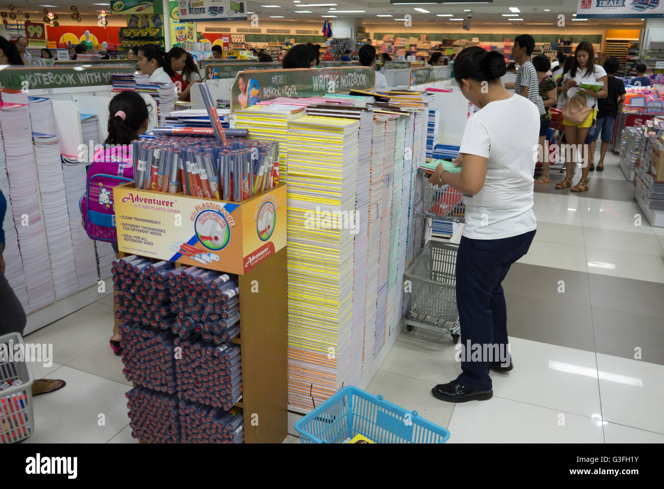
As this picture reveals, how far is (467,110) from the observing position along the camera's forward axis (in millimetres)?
5020

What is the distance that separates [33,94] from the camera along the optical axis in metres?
3.76

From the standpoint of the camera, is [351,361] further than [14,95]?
No

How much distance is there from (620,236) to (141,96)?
16.4 feet

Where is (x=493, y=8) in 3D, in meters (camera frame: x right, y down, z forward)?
(5.54, -8.10, 17.47)

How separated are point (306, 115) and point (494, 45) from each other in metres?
25.0

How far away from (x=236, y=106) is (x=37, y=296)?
2100 mm

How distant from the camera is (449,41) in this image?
70.9 feet

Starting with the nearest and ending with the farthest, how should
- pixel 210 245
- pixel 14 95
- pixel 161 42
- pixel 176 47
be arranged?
pixel 210 245
pixel 14 95
pixel 176 47
pixel 161 42

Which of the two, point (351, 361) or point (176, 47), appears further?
point (176, 47)

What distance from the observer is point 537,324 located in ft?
12.1

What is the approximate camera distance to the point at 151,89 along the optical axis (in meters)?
4.38

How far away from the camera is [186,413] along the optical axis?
2.12 m

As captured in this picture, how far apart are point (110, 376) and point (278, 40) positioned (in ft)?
88.5

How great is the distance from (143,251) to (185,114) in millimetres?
852

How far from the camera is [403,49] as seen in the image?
25750mm

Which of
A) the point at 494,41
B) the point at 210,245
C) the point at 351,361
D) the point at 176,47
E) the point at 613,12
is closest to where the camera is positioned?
the point at 210,245

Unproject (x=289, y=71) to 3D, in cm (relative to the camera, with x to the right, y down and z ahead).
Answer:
(-25, -100, 295)

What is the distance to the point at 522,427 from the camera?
263cm

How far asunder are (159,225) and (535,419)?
2.14 m

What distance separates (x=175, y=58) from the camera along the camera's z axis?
5.88 meters

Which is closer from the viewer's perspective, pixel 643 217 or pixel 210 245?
pixel 210 245

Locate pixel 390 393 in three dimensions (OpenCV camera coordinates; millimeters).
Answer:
(336, 847, 2893)
